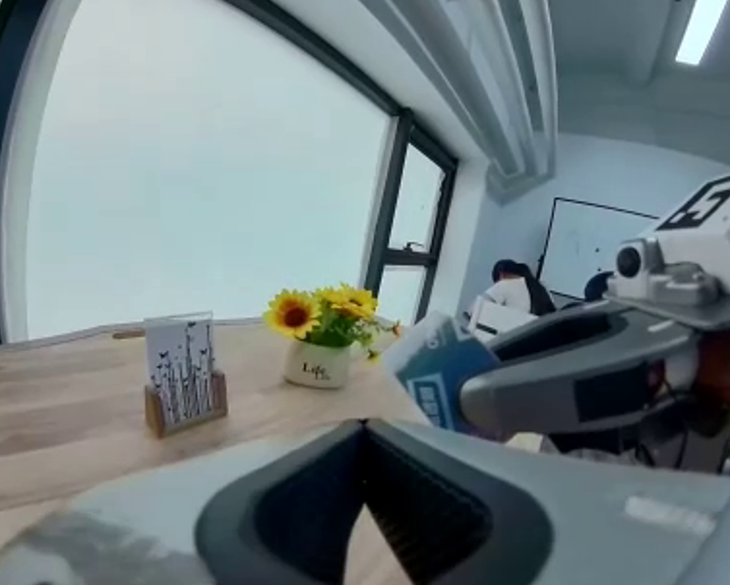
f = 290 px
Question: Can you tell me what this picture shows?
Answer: A robot gripper is over a table by a large window, with a pot of yellow flowers, a small card stand, and another gripper holding a blue item.

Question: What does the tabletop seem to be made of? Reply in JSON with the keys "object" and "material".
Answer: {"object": "tabletop", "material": "wood"}

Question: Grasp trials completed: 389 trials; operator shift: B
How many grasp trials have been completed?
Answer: 389 grasp trials have been completed.

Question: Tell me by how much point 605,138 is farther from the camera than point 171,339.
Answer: 173.4 centimeters

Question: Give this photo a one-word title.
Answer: Robotics

